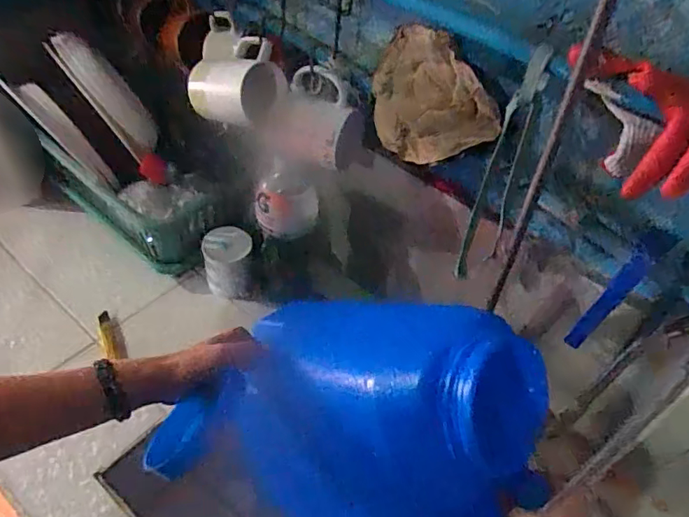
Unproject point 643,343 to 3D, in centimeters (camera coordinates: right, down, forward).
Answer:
(34.7, 9.9, 59.3)

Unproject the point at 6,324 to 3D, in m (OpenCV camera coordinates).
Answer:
(-0.529, 0.104, 0.806)

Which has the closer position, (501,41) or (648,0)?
(648,0)

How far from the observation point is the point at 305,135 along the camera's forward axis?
603 millimetres

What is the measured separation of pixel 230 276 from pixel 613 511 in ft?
2.230

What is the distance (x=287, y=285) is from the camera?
867mm

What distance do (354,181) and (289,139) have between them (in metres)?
0.129

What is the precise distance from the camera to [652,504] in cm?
69.8

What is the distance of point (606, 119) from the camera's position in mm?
505

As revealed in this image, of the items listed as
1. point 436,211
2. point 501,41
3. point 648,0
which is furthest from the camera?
point 436,211

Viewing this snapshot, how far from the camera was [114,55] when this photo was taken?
2.856ft

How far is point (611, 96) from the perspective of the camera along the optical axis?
453 millimetres

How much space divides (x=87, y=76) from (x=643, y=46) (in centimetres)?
68.5

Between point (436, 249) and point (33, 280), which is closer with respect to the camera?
point (436, 249)

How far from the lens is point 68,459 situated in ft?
2.266

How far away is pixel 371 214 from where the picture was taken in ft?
2.476

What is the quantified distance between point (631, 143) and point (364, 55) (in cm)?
33.2

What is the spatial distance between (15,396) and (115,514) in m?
0.293

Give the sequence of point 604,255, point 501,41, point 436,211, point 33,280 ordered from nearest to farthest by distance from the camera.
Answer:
1. point 501,41
2. point 604,255
3. point 436,211
4. point 33,280

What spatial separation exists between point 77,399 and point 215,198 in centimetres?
43.8

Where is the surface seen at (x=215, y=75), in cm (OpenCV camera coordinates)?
(-15.9, -22.6, 64.3)

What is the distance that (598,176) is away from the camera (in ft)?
1.766

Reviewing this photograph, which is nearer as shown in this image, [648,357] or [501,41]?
[501,41]
